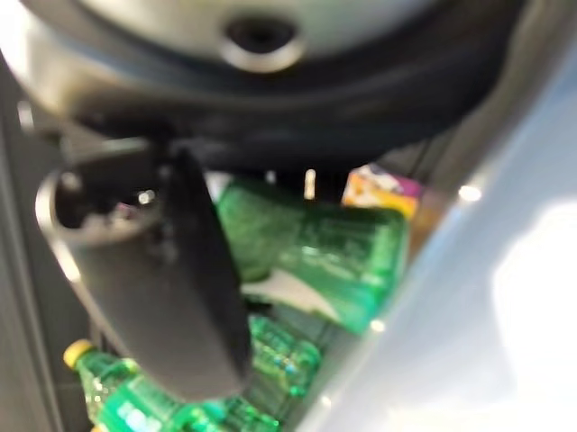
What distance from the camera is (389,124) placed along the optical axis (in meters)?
0.053

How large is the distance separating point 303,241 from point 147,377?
50 millimetres

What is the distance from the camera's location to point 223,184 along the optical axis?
3.42 inches

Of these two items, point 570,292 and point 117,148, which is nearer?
point 117,148

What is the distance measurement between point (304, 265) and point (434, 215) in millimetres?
47

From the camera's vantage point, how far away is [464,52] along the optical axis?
4.5cm

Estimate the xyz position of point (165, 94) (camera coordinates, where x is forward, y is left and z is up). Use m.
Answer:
(0.046, 0.021, 0.022)

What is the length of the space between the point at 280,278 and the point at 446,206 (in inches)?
2.04

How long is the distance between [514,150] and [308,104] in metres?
0.055

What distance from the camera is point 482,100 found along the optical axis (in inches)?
2.11

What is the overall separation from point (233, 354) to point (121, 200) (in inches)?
1.63

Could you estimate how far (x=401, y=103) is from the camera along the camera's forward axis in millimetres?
49

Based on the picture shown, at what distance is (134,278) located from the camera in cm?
4.8

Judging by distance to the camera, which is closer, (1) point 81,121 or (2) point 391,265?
(1) point 81,121

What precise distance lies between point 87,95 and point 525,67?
0.120 m

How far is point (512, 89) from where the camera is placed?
3.49 inches

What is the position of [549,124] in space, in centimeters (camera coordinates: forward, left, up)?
(6.5, -6.3, 2.4)

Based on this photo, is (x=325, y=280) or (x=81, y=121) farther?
(x=325, y=280)

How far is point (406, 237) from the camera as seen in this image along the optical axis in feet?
0.255

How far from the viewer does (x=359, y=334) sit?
8.1 cm

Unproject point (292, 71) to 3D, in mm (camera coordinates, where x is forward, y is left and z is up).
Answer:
(45, -1, 25)
